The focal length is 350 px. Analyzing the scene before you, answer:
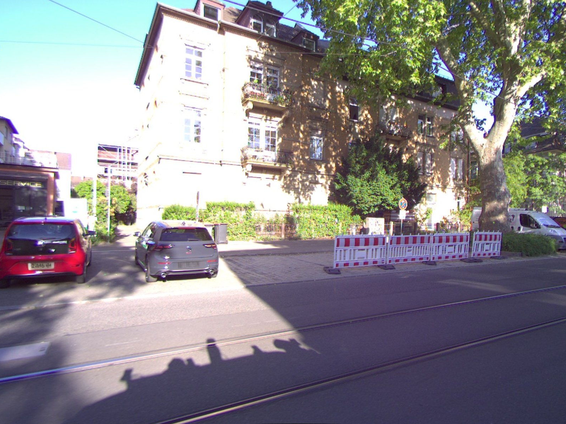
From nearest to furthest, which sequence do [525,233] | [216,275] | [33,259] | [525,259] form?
[33,259] < [216,275] < [525,259] < [525,233]

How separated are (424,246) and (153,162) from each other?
1757 centimetres

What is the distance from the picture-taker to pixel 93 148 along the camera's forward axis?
164ft

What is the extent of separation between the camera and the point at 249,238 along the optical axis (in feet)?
64.8

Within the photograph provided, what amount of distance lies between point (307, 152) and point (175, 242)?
1846 cm

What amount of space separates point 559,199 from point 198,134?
154 feet

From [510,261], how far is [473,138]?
7.38 meters

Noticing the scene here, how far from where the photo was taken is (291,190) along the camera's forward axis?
24.7 meters

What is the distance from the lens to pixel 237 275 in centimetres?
956

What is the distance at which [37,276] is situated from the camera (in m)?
8.36

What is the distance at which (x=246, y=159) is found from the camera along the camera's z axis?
72.3ft

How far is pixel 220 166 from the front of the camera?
22517 mm

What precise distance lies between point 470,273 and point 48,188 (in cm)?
3057

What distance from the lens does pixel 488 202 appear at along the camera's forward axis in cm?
1744

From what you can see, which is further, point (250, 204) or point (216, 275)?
point (250, 204)

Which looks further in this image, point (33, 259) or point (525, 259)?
point (525, 259)

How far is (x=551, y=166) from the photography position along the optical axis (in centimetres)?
4264

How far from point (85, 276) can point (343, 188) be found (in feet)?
60.4

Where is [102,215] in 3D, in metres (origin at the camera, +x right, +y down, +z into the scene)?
(-8.69, 0.13, 17.28)

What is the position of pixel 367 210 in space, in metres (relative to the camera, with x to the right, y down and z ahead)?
(6.31, -0.13, 25.82)

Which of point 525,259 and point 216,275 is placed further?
point 525,259

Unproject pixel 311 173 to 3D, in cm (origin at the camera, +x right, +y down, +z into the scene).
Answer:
(213, -276, 2583)

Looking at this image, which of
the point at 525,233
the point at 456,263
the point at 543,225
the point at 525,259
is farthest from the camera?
the point at 543,225
